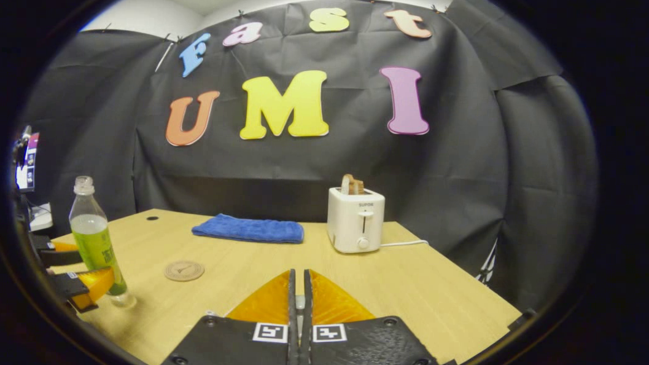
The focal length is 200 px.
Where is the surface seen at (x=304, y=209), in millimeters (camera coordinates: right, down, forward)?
(-73, 111, 709)

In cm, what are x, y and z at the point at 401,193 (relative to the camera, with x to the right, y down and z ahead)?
(28.5, 4.4, 68.5)

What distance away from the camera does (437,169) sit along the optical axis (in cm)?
63.7

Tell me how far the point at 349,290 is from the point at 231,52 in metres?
1.145

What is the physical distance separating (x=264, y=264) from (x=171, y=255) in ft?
0.794

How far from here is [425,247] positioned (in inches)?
18.72

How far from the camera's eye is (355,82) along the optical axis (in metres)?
0.642

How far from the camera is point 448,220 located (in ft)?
2.083

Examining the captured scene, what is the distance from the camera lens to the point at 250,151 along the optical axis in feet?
2.269

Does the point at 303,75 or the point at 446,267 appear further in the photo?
the point at 303,75

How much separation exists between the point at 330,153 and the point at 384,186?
0.776ft

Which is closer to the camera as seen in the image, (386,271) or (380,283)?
(380,283)

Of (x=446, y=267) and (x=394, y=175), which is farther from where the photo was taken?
(x=394, y=175)

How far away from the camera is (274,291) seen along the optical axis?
103mm

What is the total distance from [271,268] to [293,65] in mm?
815

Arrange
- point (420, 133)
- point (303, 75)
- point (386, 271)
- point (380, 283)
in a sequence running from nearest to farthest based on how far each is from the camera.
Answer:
point (380, 283), point (386, 271), point (420, 133), point (303, 75)

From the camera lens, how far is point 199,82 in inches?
27.55

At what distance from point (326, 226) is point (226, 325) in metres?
0.640

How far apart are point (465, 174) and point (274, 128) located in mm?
753

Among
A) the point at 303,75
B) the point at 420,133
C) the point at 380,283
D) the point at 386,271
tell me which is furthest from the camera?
the point at 303,75

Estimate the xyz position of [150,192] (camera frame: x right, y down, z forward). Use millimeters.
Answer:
(-919, 59, 732)

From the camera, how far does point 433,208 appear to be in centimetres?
65.4

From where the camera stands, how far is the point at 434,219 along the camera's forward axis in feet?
2.149
